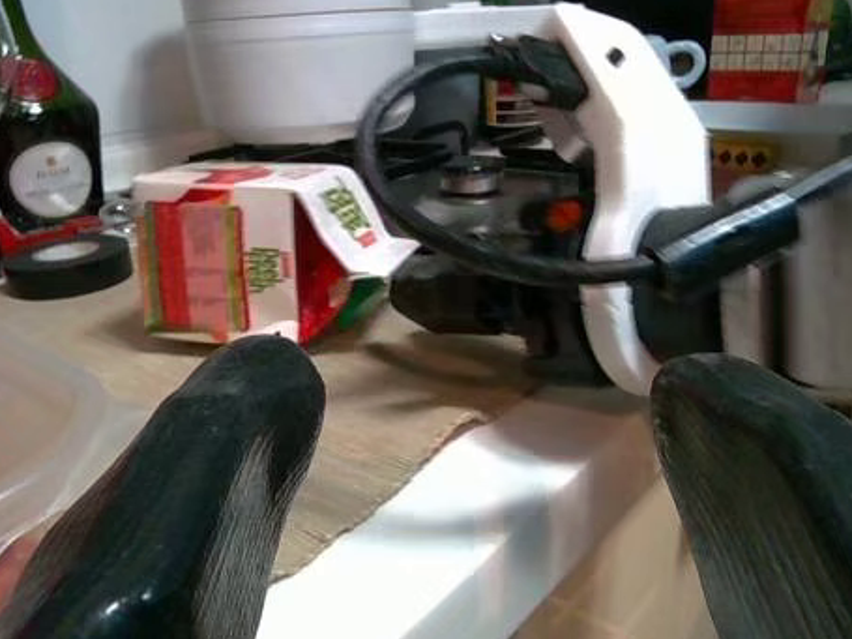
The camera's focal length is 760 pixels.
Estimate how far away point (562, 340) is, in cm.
24.5
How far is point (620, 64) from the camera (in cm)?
22.5
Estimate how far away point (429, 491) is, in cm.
22.7
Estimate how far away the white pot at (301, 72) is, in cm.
55.7
